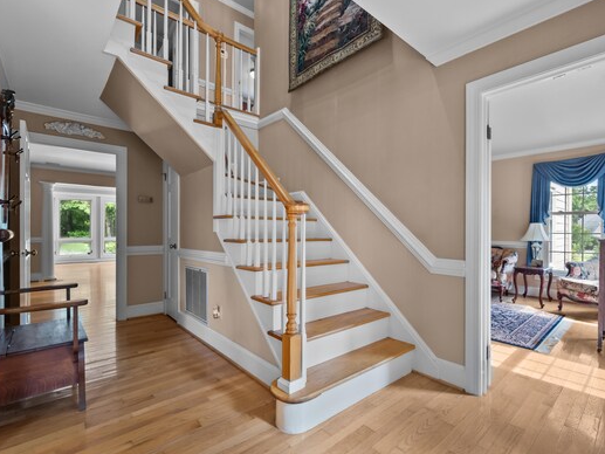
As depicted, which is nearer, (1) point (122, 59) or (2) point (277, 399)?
(2) point (277, 399)

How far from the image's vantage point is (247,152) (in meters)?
2.48

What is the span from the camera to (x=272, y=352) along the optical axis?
2.24 meters

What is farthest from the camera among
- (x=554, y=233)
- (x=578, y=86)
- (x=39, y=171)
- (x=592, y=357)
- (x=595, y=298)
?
(x=39, y=171)

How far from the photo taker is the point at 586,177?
4.79 m

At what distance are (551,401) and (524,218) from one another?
4.53m

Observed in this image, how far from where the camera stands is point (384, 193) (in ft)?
8.89

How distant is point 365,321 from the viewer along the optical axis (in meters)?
2.43

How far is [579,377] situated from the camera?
7.38ft

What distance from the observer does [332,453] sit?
1581 mm

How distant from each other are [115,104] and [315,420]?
139 inches

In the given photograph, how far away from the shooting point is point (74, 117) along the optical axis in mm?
4019

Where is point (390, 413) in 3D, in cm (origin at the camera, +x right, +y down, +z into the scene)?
(54, 113, 189)

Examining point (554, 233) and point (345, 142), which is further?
point (554, 233)

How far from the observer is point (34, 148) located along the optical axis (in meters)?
6.21

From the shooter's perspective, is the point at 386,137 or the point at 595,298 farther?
the point at 595,298

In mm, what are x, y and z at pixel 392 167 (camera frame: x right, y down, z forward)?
(755, -487, 2648)

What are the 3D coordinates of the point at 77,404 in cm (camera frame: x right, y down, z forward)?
(-142, 113, 214)

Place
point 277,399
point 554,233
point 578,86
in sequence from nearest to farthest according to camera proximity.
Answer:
point 277,399 → point 578,86 → point 554,233

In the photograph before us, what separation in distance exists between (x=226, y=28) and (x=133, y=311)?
4.21 metres

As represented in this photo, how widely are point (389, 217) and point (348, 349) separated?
3.56ft

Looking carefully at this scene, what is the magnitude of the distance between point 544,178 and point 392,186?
433 cm

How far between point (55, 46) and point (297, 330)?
274 centimetres
